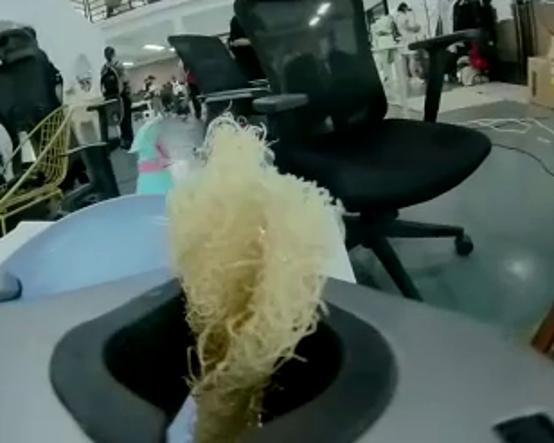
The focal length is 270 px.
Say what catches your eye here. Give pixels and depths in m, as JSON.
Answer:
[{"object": "plate", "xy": [94, 249], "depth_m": 0.246}, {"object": "sponge", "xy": [243, 272], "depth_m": 0.081}, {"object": "black office chair", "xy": [357, 112], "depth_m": 0.911}]

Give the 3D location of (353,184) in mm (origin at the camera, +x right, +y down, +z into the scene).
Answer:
(162, -72, 575)

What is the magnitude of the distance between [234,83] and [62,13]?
12.020 ft

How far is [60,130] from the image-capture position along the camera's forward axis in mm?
690

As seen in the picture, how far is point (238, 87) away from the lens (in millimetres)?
1282

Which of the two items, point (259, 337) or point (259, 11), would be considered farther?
point (259, 11)

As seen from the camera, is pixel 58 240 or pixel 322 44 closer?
pixel 58 240

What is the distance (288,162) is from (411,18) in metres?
5.095

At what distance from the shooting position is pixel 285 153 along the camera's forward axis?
2.354ft

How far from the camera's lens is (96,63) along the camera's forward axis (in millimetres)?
3270

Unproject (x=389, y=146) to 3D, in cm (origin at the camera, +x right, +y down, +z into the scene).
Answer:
(32.1, -19.3, 73.1)

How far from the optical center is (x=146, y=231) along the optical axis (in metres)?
0.258

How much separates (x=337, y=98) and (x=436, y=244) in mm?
648

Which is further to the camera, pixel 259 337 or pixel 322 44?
pixel 322 44

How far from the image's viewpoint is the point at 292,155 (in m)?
0.718

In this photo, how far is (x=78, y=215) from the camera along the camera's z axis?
0.248 meters

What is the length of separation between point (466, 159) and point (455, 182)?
6.9 centimetres

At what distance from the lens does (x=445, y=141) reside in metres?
0.670
